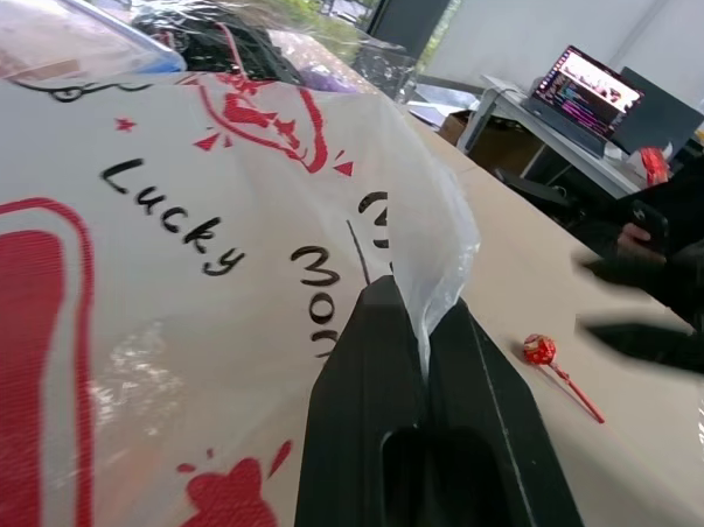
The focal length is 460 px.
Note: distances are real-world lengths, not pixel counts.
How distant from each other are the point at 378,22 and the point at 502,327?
3.171ft

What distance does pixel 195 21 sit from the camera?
38.7cm

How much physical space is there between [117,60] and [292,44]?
0.267 m

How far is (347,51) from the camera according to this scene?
1.868 feet

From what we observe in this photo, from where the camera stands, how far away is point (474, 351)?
0.218 ft

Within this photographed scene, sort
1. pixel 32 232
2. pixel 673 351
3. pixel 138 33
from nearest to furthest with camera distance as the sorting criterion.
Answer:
pixel 32 232 < pixel 673 351 < pixel 138 33

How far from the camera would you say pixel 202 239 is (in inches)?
5.14

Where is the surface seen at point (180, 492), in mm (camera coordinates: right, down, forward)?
(-45, 60, 120)

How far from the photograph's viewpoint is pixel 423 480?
6.1 centimetres

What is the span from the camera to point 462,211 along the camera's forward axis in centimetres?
8.1

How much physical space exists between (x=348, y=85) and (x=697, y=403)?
1.557 feet

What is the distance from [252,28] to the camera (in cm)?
42.7

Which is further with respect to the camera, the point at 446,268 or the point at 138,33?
the point at 138,33

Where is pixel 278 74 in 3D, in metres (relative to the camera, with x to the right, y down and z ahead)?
(-0.067, -0.173, 0.416)

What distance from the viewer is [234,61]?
0.395 meters

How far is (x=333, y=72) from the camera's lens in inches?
19.88

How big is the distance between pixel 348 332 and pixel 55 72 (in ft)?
0.860

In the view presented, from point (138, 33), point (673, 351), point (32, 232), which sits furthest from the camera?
point (138, 33)

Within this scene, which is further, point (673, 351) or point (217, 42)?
point (217, 42)

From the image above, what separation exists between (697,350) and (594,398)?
16.8 centimetres

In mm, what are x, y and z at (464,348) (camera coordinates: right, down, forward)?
(16, 12, 67)

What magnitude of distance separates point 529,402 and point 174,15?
433 mm

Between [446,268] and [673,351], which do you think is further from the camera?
[673,351]
